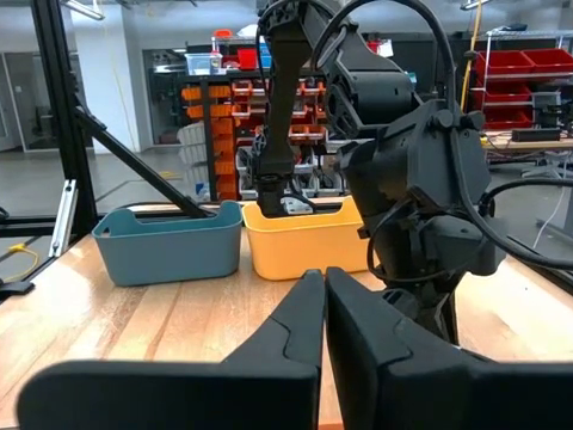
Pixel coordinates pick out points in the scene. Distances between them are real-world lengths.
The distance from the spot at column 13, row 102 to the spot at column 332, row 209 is 575 centimetres.
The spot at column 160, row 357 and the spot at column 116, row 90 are 529 centimetres apart.
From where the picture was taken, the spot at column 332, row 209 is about 80 centimetres away.
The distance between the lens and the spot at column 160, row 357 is 38 centimetres.
